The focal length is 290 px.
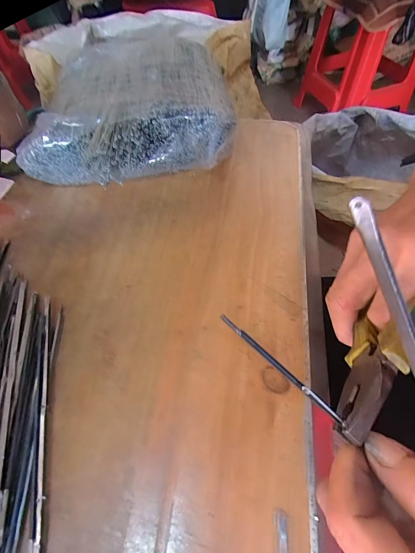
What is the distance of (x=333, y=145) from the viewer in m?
0.657

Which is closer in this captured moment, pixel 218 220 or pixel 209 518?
pixel 209 518

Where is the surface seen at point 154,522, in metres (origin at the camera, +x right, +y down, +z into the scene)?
(-0.032, 0.148, 0.177)

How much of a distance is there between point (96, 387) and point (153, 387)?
42 mm

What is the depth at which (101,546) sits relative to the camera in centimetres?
17.3

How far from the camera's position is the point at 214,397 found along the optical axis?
0.211m

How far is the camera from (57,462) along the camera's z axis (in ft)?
0.642

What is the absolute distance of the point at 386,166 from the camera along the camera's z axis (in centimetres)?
65.2

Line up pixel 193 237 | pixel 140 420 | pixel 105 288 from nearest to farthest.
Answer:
pixel 140 420 → pixel 105 288 → pixel 193 237

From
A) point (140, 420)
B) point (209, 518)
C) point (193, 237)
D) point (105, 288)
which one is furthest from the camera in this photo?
point (193, 237)

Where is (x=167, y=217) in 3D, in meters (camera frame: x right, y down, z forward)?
(-0.042, -0.062, 0.310)

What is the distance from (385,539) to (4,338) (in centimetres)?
27.2

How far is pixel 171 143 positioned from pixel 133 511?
306 millimetres

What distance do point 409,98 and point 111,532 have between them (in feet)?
6.541

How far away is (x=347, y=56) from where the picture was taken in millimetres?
1620

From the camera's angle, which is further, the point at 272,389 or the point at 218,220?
the point at 218,220

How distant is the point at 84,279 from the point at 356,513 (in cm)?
25.1

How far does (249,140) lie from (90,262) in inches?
9.57

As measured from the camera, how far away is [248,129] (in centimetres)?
37.4

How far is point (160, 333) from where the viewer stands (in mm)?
240

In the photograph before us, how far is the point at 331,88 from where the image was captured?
1.559 metres

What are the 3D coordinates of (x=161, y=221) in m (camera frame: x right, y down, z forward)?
(-0.047, -0.057, 0.307)
